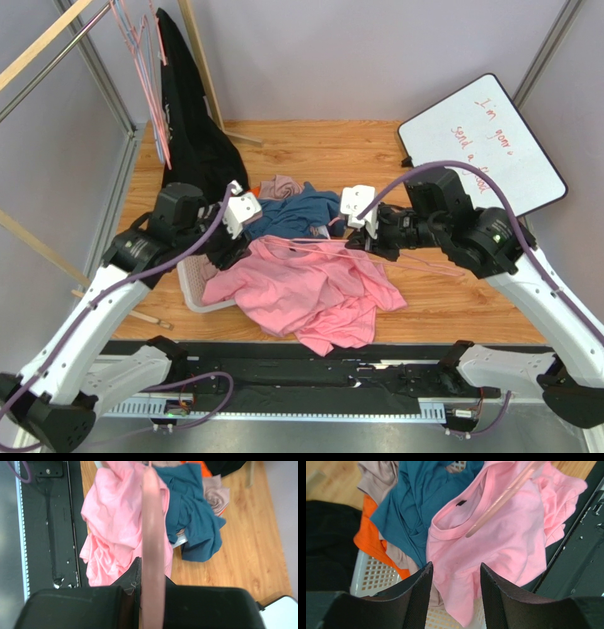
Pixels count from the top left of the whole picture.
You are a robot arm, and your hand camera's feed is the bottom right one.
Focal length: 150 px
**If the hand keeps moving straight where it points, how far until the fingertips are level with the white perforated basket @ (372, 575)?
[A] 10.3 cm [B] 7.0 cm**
B

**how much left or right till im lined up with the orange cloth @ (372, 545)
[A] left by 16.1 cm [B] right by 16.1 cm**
A

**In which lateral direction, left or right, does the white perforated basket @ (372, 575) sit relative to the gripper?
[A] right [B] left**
B

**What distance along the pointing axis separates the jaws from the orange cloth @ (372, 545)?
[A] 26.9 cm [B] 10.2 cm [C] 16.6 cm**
B

